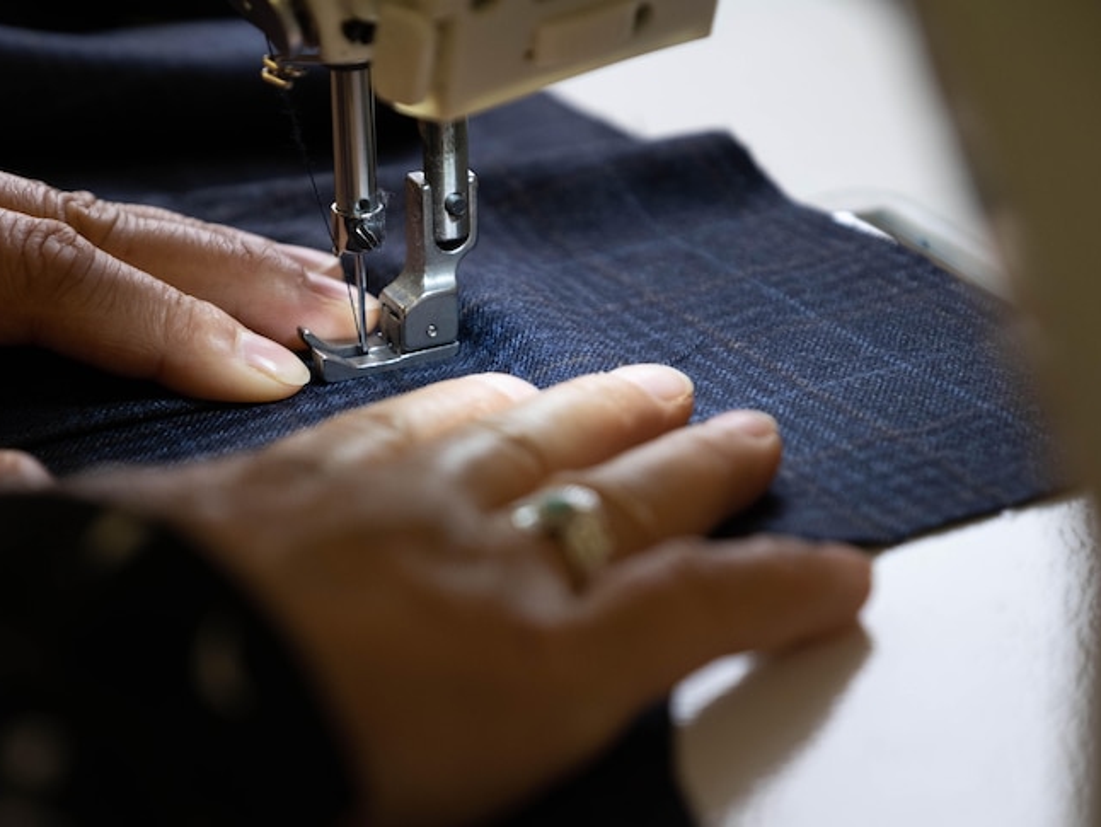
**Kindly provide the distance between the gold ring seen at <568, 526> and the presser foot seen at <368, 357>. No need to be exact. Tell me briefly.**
Around 4 inches.

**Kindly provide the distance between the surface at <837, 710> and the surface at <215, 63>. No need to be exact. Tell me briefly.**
Around 10 inches.

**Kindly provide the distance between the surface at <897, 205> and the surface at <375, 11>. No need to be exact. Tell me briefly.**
Around 6 inches.

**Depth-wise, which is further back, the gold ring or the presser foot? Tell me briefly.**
Farther: the presser foot

